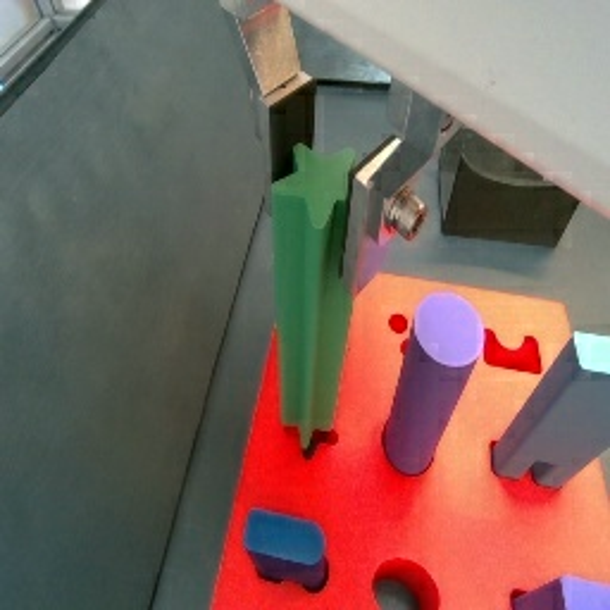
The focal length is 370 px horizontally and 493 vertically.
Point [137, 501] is 2.9 centimeters above the tabletop.
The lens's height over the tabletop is 29.4 centimeters.
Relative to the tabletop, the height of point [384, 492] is 4.9 centimeters.
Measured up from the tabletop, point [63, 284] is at 10.3 centimeters.
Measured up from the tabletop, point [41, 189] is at 13.3 centimeters.
